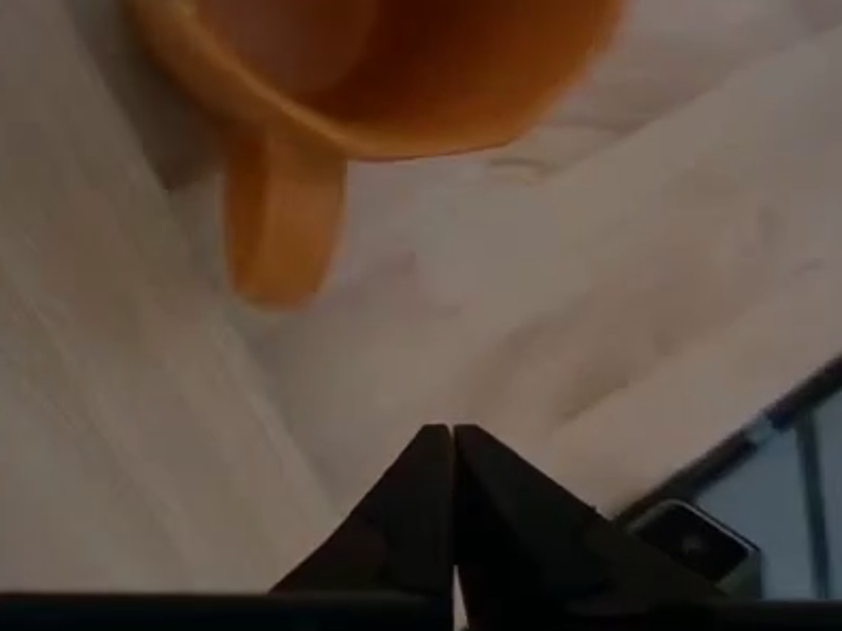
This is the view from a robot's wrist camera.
Can you tell me how I should move the hand, sideways, vertically and forward or back, to get to the orange mug?
A: left 0.020 m, then down 0.066 m, then forward 0.115 m
B: left 0.020 m, then up 0.066 m, then forward 0.115 m
Answer: B
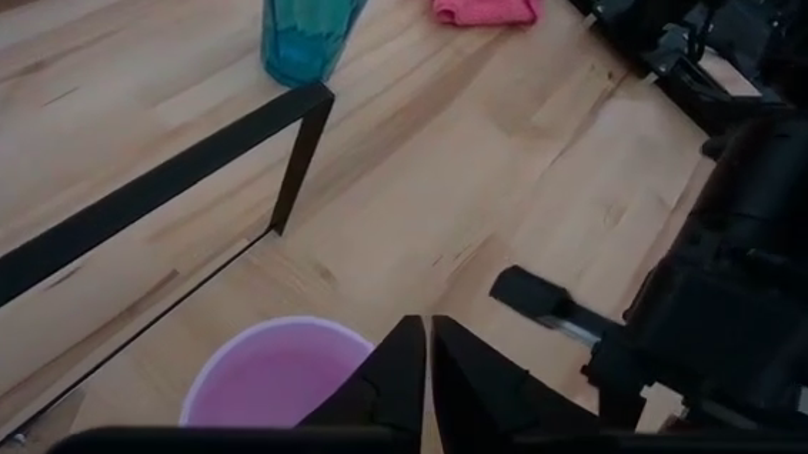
Can you tell me how I should move the hand, sideways, vertically and forward or back, to get to the teal tumbler?
A: left 0.068 m, then down 0.103 m, then forward 0.276 m
B: right 0.068 m, then up 0.103 m, then forward 0.276 m
C: left 0.068 m, then up 0.103 m, then forward 0.276 m
D: right 0.068 m, then down 0.103 m, then forward 0.276 m
Answer: C
